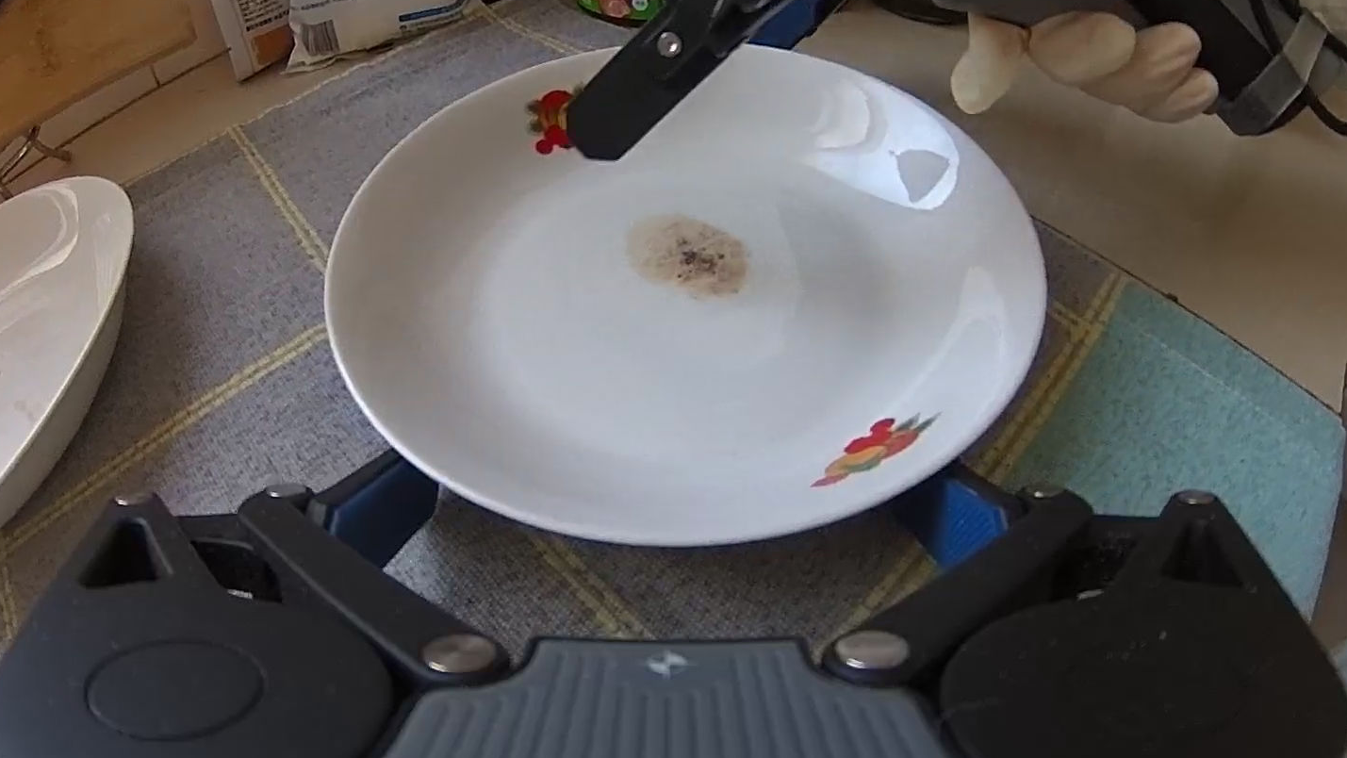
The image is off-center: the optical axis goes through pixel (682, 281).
What is the 3D position of the brown stain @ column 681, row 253 relative to the camera, given as x, y, z in meters with axes x right, y down, z forward?
Answer:
(0.004, -0.007, 0.199)
